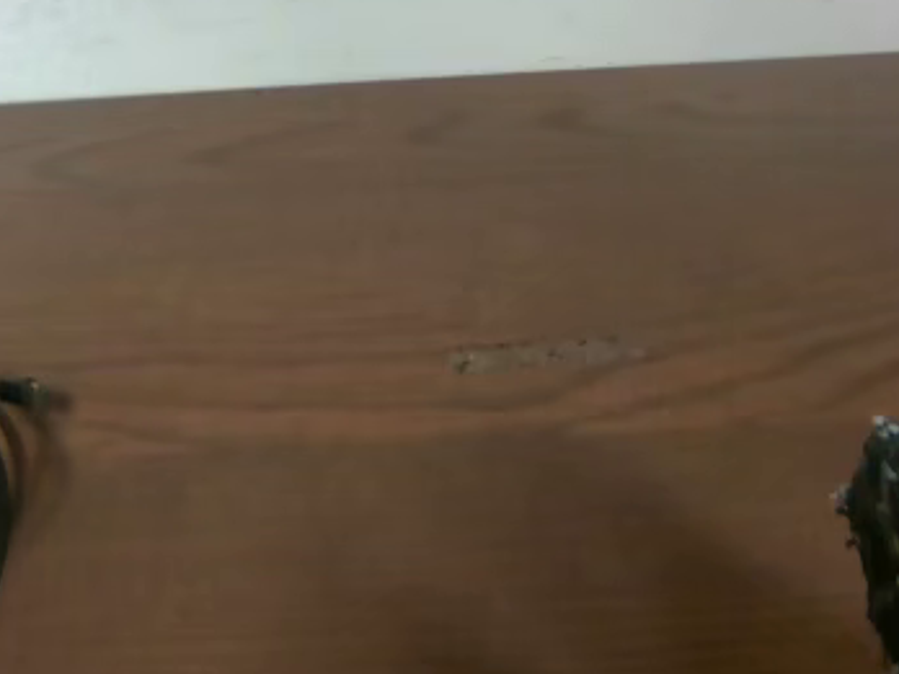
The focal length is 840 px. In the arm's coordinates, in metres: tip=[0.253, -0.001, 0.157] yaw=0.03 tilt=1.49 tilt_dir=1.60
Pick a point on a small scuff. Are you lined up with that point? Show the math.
Small scuff: pixel (538, 357)
Going straight down, the gripper lands: below the picture
Gap right in the picture ≈ 0.041 m
Gap up in the picture ≈ 0.218 m
Picture right, in the arm's axes = (cos(yaw), sin(yaw)) = (cos(0.03), sin(0.03)) = (1.000, 0.030)
Picture up, in the arm's axes = (-sin(yaw), cos(yaw)) = (-0.030, 1.000)
Move = gap right * picture right + gap up * picture up = 0.041 * (1.000, 0.030) + 0.218 * (-0.030, 1.000) = (0.034, 0.219) m
Target = tip + move = (0.253, -0.001) + (0.034, 0.219) = (0.287, 0.218) m
Distance to move = sqrt(0.034^2 + 0.219^2) = 0.222 m
Lined up (within 0.02 m)? 0.222 >= 0.02, so no
